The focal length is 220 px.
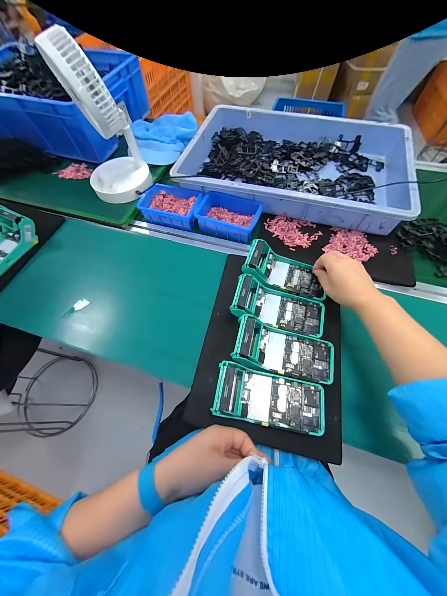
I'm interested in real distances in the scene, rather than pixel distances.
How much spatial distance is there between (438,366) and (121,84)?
0.942 meters

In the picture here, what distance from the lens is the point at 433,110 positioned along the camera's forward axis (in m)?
1.554

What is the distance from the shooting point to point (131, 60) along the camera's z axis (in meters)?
0.610

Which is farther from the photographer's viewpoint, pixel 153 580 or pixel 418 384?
pixel 418 384

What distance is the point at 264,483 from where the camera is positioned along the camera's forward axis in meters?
0.216

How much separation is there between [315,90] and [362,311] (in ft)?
6.753

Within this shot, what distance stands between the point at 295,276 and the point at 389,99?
5.020 ft

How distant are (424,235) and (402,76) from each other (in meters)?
1.262

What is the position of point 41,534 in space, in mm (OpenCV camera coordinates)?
(-192, 250, 229)

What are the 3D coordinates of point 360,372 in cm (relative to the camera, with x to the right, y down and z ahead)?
(24.4, 13.3, 38.5)

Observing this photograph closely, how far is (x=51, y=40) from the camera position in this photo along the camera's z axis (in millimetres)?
342

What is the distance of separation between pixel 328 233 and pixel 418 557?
0.510 metres

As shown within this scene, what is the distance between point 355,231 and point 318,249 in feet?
0.347

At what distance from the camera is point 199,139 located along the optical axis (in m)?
0.592

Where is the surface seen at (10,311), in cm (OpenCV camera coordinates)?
(-56.6, 3.6, 57.3)

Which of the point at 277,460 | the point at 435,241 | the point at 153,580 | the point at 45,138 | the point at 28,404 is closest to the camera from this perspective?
the point at 153,580

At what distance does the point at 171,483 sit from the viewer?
252mm

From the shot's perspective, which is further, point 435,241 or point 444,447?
point 435,241

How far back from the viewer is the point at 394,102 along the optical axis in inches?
48.32

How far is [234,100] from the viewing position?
1.166 m

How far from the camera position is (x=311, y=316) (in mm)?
411

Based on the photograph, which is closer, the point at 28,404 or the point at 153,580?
the point at 153,580

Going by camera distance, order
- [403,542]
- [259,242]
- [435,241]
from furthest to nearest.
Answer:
[435,241]
[259,242]
[403,542]
